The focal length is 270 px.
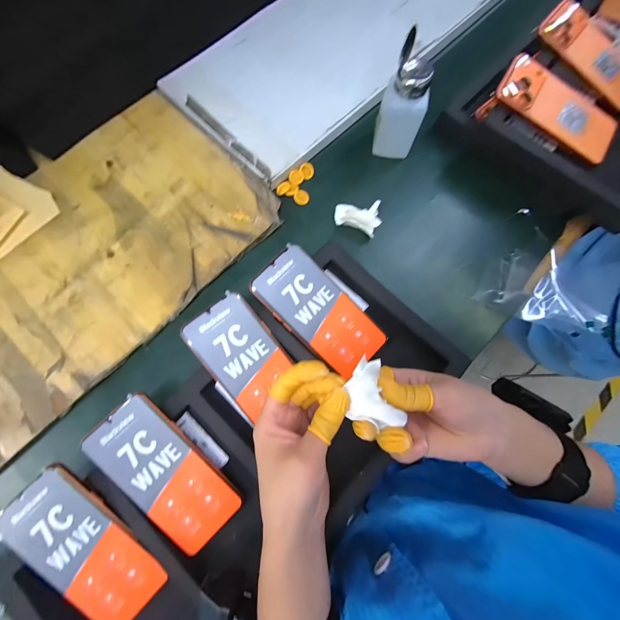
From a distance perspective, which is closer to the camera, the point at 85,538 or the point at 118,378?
the point at 85,538

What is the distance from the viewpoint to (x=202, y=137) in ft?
1.297

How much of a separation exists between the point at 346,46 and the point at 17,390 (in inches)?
26.47

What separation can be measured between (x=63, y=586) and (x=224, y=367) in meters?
0.253

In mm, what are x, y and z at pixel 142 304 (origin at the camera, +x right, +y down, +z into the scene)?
(-212, -6, 344)

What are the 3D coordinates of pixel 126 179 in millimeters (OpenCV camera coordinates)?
(-261, -185, 387)

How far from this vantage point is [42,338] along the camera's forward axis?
0.341 meters

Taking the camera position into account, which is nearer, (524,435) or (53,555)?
(524,435)

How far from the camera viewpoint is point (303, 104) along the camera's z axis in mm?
409

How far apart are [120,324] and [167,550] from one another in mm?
250

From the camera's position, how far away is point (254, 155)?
0.379 metres

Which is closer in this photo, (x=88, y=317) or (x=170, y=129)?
(x=88, y=317)

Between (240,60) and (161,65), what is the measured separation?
0.120m

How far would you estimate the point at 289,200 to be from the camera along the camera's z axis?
38.5 centimetres

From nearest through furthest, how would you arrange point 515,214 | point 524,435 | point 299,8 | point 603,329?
point 524,435
point 603,329
point 515,214
point 299,8

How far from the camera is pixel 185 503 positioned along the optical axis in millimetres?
280

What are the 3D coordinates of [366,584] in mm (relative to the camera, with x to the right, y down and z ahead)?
(46, 224, 222)

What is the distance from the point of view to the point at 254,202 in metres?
0.371

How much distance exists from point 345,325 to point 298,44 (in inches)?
18.57

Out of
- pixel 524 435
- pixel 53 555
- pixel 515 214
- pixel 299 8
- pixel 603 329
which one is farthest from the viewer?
pixel 299 8

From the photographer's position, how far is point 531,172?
0.348 m

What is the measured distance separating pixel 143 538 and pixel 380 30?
29.60 inches

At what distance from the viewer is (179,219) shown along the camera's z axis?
0.369 m
